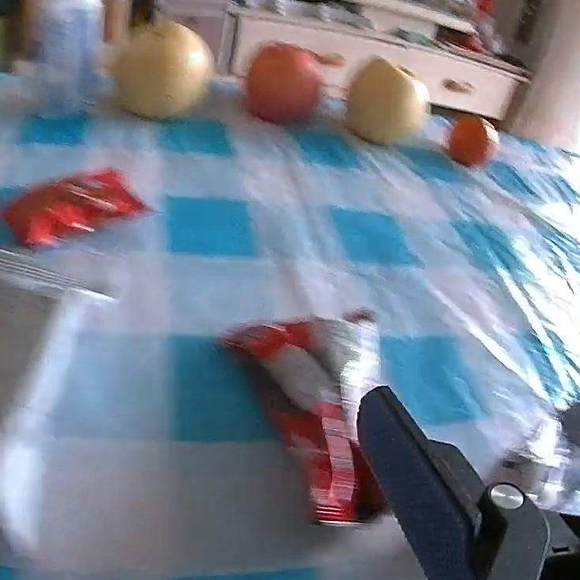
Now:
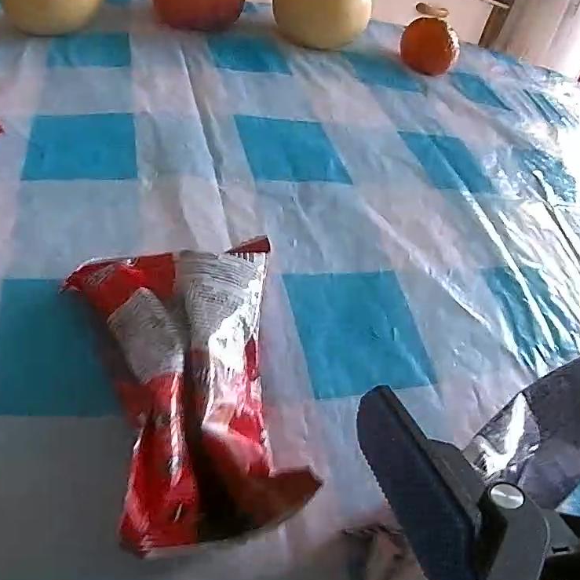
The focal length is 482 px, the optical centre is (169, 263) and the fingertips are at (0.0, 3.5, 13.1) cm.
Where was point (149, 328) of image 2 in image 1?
[304, 373]
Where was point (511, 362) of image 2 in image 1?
[539, 404]
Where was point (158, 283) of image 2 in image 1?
[299, 340]
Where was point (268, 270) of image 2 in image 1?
[371, 333]
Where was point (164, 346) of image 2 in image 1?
[318, 386]
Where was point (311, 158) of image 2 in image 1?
[387, 244]
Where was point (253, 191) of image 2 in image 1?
[349, 272]
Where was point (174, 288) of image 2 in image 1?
[313, 343]
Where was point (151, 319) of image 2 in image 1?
[303, 367]
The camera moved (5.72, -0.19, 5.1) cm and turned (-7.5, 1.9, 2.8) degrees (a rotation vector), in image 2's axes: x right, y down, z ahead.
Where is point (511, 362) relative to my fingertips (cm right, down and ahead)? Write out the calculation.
Match in image 1: (539, 404)
Lens distortion: too large to triangulate
Estimated depth ≈ 17.1 cm
Right of the camera ≈ 15.2 cm
Down from the camera ≈ 4.4 cm
Offset = (right, down, depth) − fingertips = (15.2, 4.4, 17.1) − (0.0, 3.5, 13.1) = (15.2, 0.9, 4.0) cm
Between the fingers? no
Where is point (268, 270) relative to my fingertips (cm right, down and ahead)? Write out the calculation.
Match in image 1: (371, 333)
Lens distortion: too large to triangulate
Estimated depth ≈ 19.3 cm
Right of the camera = (x − centre x) × depth / focal length = (268 − 169) × 19.3 / 482 = 4.0 cm
Down from the camera = (y − centre y) × depth / focal length = (270 − 263) × 19.3 / 482 = 0.3 cm
Offset = (right, down, depth) − fingertips = (4.0, 0.3, 19.3) − (0.0, 3.5, 13.1) = (4.0, -3.2, 6.2) cm
Between the fingers? no
